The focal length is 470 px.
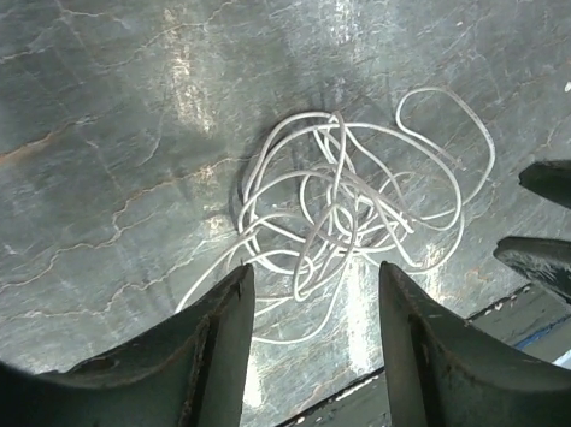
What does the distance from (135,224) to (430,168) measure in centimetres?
15.0

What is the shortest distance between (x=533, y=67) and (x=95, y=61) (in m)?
0.226

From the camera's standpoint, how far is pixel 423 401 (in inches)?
3.28

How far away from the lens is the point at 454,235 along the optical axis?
277 mm

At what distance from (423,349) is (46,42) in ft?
0.442

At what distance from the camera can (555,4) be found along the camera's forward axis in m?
0.244

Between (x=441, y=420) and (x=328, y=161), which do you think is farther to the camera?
(x=328, y=161)

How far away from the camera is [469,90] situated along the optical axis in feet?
0.777

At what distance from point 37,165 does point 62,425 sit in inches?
5.02

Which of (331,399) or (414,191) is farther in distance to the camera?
(331,399)

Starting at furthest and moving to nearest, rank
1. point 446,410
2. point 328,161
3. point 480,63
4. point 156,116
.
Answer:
1. point 480,63
2. point 328,161
3. point 156,116
4. point 446,410

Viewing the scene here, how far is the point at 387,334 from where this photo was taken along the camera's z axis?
124 millimetres

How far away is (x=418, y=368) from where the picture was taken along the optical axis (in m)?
0.086

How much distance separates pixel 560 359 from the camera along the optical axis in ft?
1.400

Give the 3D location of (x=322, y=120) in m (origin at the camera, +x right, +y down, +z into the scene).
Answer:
(0.016, -0.039, 0.200)

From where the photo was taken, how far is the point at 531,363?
0.069 meters

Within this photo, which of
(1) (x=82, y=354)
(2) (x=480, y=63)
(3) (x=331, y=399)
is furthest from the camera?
(3) (x=331, y=399)

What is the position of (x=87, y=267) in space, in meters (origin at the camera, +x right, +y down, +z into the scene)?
(-0.071, 0.020, 0.175)

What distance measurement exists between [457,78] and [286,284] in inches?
5.21

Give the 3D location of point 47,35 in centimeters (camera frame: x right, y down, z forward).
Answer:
(-6.9, -5.2, 14.3)

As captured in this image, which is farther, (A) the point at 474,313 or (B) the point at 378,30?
(A) the point at 474,313

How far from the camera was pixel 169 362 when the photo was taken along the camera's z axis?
0.246 feet

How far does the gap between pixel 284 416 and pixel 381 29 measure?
0.206 m
